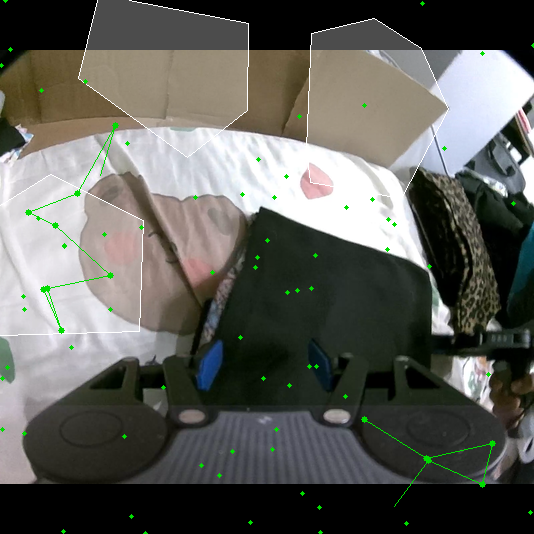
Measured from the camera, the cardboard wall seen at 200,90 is 27 centimeters away.
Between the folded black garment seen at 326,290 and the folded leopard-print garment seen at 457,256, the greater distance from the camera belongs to the folded leopard-print garment.
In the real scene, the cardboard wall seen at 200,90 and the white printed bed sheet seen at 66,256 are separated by 28 centimeters, point to point.
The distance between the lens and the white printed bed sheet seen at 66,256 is 18 centimeters.
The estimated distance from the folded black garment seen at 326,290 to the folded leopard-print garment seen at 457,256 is 23 centimeters.
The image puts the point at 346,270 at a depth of 24 centimeters.
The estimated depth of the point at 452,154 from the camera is 34 centimeters.
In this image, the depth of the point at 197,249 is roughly 23 centimeters.
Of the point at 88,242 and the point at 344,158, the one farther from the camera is the point at 344,158.
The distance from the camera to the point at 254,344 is 17 centimeters.
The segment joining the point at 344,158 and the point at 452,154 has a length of 24 centimeters.
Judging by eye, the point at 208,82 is 25 centimeters from the camera.
